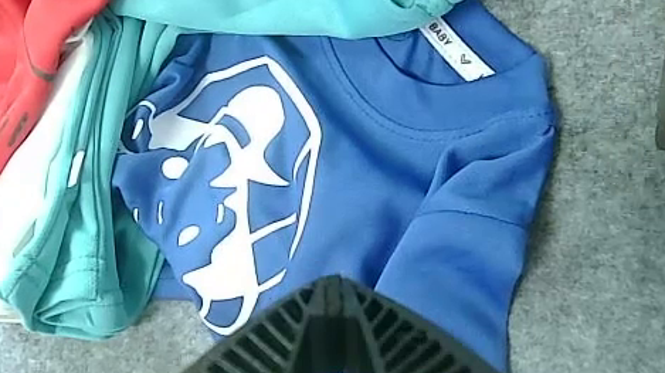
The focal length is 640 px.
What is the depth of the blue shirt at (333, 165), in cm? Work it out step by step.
Actual size ≈ 18.4 cm
Edges: (123, 140), (540, 191)
Size in pixels = √((540 − 123)² + (191 − 140)²) = 420 px
Depth = focal length × actual size ÷ size in pixels = 640 × 18.4 ÷ 420 = 28.0 cm
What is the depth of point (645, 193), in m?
0.237
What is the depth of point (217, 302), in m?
0.263
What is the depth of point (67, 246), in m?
0.269
